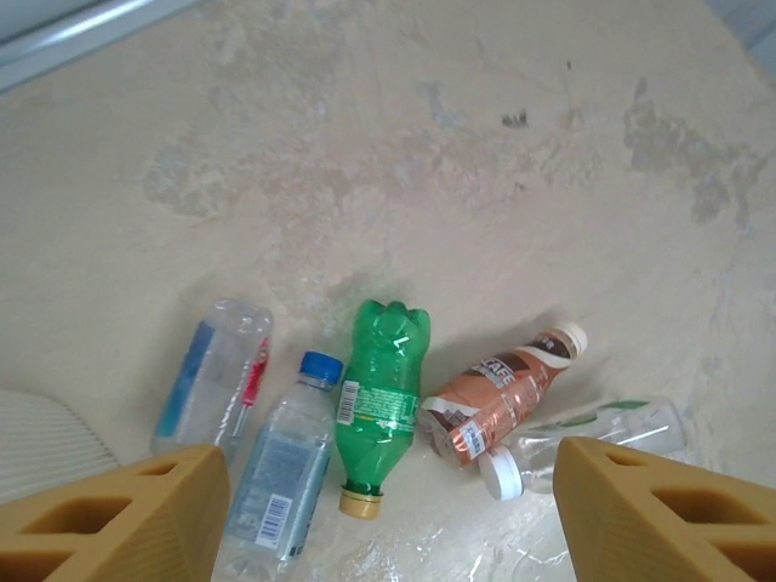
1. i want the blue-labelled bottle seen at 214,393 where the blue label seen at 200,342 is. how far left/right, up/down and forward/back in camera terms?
left by 1.3 centimeters, up by 3.5 centimeters and forward by 1.0 centimeters
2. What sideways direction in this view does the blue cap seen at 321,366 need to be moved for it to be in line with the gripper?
right
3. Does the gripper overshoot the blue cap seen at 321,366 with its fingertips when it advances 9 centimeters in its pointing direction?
no
